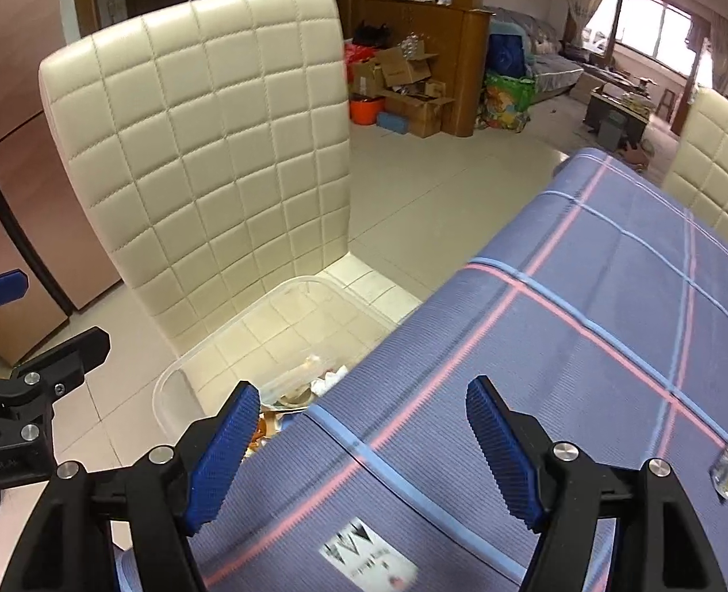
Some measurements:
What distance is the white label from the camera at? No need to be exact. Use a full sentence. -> The camera sees the white label at a depth of 5 inches.
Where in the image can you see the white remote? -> I can't find the white remote in this picture.
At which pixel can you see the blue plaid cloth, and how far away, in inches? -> (621, 332), 9 inches
